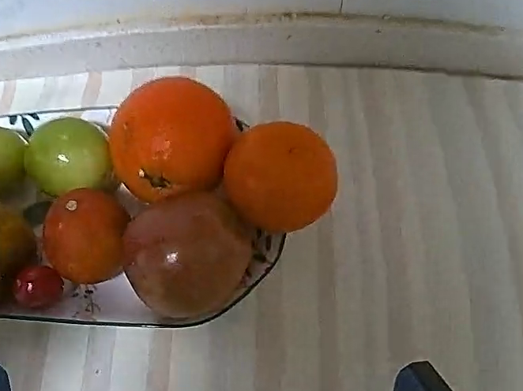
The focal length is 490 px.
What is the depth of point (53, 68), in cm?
38.6
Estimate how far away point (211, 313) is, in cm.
25.6
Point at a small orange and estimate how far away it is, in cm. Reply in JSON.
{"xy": [280, 168], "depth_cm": 24.4}
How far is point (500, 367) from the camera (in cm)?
25.3
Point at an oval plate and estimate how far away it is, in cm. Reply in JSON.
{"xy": [108, 303], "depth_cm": 28.8}
